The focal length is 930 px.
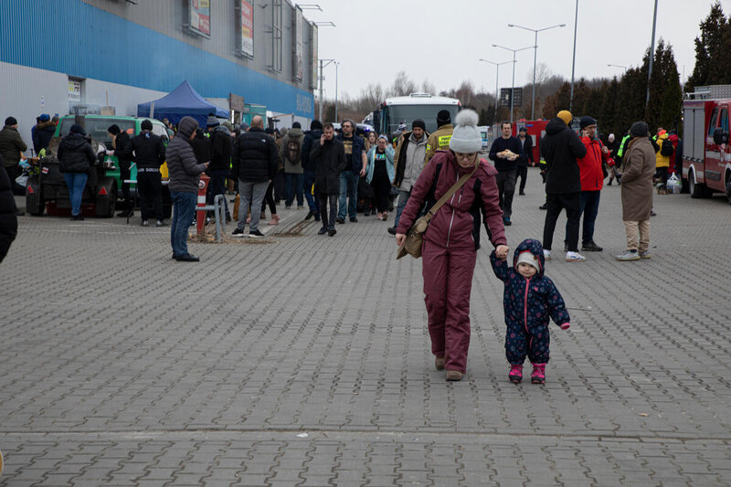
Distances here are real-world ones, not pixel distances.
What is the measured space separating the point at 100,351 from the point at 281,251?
21.6ft

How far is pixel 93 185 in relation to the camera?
1780 centimetres

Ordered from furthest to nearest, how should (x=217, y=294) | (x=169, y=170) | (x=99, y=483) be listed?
(x=169, y=170) > (x=217, y=294) > (x=99, y=483)

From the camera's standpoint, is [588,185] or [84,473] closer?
[84,473]

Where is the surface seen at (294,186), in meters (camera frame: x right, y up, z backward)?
(-1.58, 1.26, -20.73)

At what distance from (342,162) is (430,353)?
9.08 m

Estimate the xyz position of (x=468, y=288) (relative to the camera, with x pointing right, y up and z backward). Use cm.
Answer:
(70, -30, -635)

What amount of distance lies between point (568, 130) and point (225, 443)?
8.83 m

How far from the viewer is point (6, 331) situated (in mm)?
7793

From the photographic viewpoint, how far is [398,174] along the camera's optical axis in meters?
14.5

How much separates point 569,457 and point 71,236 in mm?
11940

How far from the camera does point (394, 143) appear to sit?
943 inches

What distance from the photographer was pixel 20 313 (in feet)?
28.1

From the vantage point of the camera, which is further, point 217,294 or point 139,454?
point 217,294

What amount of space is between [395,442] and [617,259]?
27.8 ft

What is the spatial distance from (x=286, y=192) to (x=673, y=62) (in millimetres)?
29555

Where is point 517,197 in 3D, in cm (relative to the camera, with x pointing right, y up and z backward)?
(431, 130, -2644)

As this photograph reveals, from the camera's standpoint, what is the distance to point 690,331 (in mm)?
7961

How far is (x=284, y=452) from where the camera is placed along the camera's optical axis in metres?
4.75

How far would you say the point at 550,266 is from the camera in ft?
39.6

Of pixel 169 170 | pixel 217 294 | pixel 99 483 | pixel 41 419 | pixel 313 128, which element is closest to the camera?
pixel 99 483

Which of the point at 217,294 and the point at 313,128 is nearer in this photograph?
the point at 217,294

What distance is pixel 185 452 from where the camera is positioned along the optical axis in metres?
4.75
